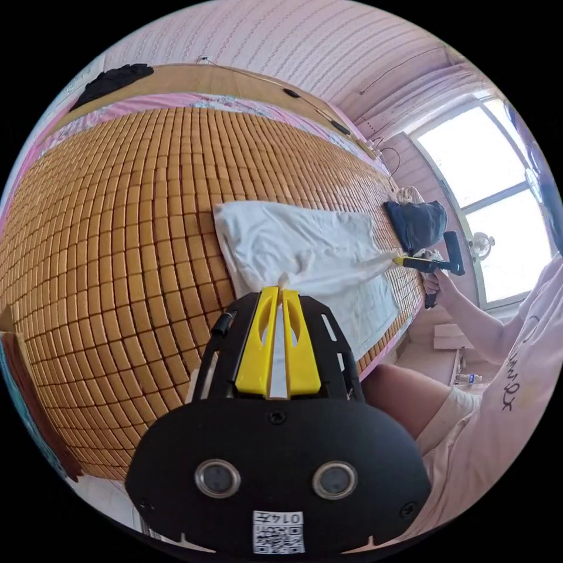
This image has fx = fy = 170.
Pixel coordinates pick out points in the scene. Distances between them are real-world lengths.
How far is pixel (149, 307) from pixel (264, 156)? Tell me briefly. 40.1 cm or so.
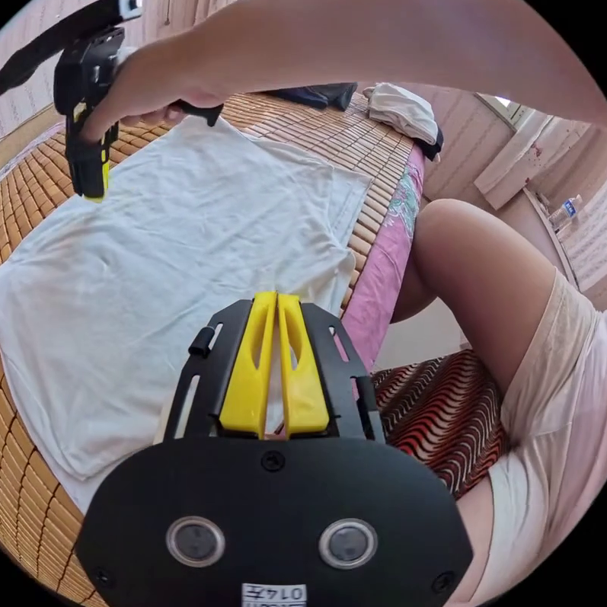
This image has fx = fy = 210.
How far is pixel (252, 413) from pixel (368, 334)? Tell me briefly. 16.2 cm or so.
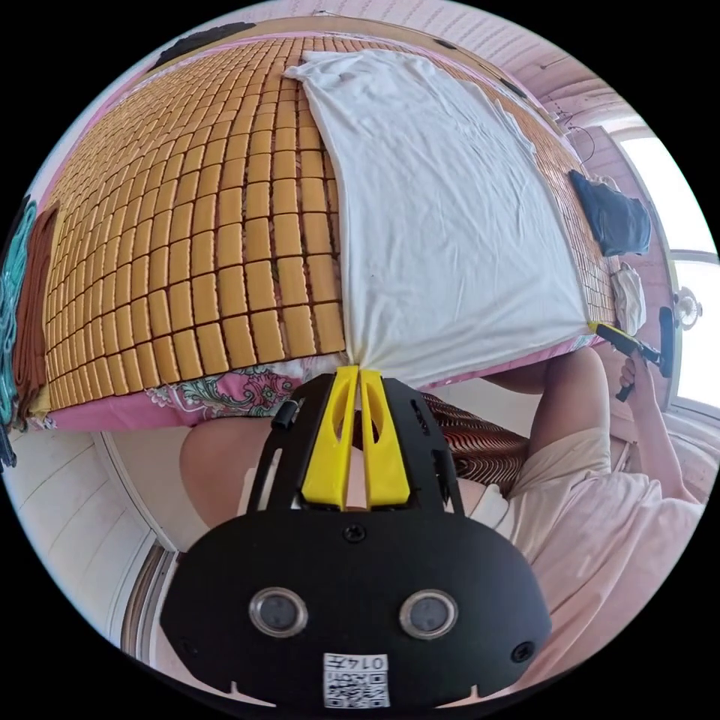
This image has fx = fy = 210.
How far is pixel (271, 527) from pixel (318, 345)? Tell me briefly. 12.7 cm or so.
